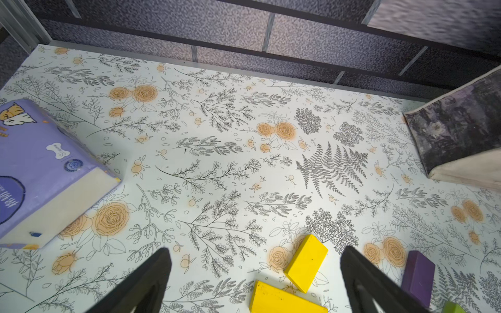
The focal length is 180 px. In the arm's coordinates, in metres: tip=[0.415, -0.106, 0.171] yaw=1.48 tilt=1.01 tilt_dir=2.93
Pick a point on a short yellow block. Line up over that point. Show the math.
Short yellow block: pixel (306, 262)
Where the gripper would land: (229, 261)
Gap right in the image ≈ 0.099 m
Gap up in the image ≈ -0.001 m
Image right, in the arm's axes = (cos(yaw), sin(yaw)) = (cos(1.48), sin(1.48)) = (0.091, 0.996)
Image up, in the arm's axes = (-sin(yaw), cos(yaw)) = (-0.996, 0.091)
Move = gap right × image right + gap up × image up = 0.099 × (0.091, 0.996) + (-0.001) × (-0.996, 0.091) = (0.010, 0.099) m
New position = tip + move = (0.415, -0.106) + (0.010, 0.099) = (0.425, -0.007) m
Length of the move = √(0.010² + 0.099²) = 0.100 m
Lined up before moving (within 0.02 m)? 0.100 ≥ 0.02, so no
